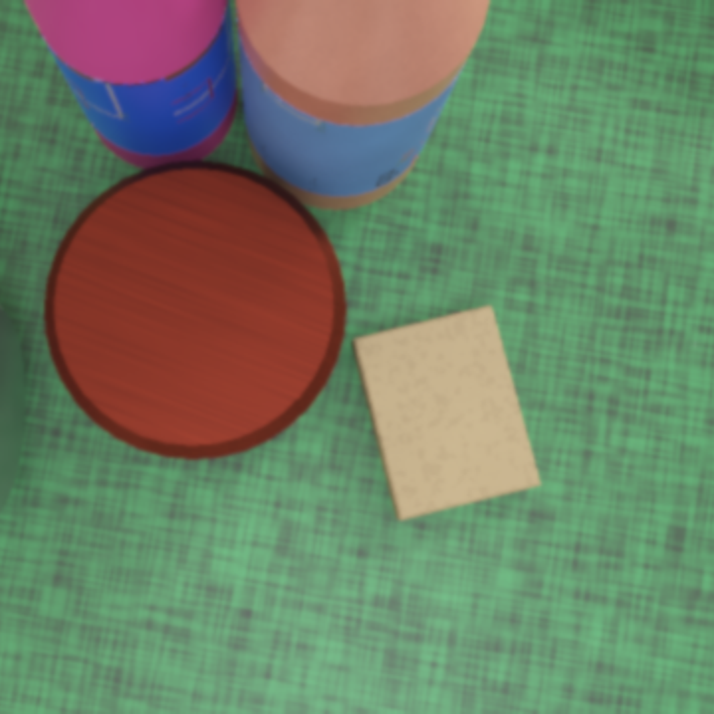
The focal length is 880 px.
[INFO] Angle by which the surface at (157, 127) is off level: 90 deg
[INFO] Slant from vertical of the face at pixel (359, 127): 0 deg
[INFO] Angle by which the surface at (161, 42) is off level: 65 deg
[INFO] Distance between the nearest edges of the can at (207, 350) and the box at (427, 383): 0.4 centimetres
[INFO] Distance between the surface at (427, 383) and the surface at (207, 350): 7.0 centimetres
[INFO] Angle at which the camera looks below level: 82 deg
